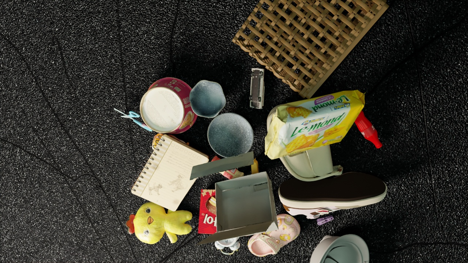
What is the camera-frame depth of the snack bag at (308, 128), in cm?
81.4
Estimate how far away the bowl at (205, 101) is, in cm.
97.7
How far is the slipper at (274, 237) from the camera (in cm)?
102.8
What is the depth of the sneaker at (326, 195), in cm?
96.3
